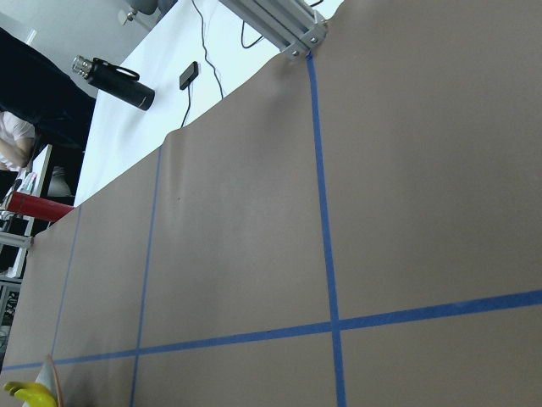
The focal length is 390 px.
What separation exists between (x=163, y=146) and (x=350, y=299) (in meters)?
0.544

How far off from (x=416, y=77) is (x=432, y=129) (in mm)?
67

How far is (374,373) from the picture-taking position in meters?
0.354

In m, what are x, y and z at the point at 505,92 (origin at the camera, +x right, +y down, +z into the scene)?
(0.205, -0.096, 0.342)

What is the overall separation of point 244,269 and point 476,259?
0.287 meters

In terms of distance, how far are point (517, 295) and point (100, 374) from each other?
2.293 ft

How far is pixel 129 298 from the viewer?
28.42 inches

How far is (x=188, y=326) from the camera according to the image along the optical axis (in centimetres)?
57.0

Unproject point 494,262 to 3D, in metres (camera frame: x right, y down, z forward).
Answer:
(0.177, 0.048, 0.310)

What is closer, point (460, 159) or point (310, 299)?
point (460, 159)

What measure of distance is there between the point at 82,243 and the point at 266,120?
64.7cm

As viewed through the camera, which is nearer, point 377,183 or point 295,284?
point 377,183

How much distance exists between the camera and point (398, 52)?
437mm

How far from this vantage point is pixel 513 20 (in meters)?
0.354

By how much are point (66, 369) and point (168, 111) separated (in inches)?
26.59

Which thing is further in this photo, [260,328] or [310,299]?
[260,328]

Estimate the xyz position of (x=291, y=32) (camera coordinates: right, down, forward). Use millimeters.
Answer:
(27, -227, 522)

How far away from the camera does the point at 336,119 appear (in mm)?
476

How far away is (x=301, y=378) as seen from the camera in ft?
1.337

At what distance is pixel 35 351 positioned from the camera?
99.4 centimetres

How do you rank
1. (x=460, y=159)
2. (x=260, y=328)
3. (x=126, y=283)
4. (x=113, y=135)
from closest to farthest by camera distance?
(x=460, y=159)
(x=260, y=328)
(x=126, y=283)
(x=113, y=135)

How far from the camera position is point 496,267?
1.012 ft

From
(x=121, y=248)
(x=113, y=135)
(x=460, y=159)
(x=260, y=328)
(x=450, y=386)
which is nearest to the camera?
(x=450, y=386)
